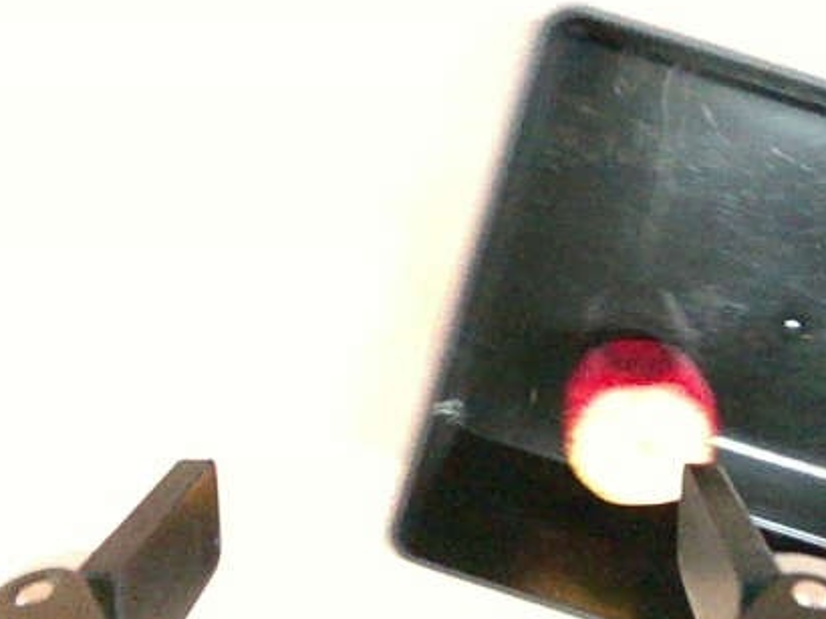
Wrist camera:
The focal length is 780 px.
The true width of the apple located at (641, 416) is 2.7 in.
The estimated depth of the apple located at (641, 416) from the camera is 13.3 in.
